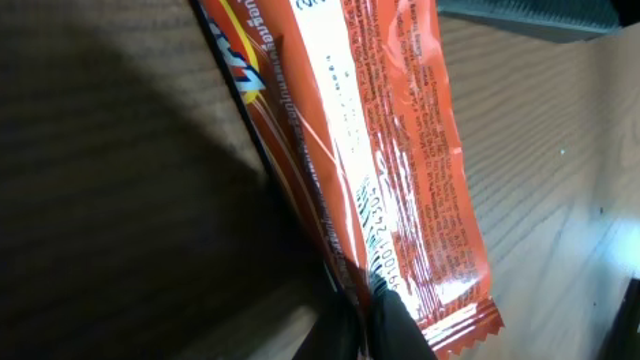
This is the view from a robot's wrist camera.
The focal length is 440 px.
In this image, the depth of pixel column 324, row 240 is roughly 0.090 metres.
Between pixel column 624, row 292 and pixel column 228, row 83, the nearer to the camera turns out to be pixel column 228, row 83.
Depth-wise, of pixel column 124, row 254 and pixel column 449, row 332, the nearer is pixel column 124, row 254.
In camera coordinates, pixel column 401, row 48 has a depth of 0.086 metres.
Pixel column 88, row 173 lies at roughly 0.070 metres from the camera.
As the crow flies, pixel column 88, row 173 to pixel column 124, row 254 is 0.014 metres.
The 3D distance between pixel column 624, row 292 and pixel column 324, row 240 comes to 0.516 metres.
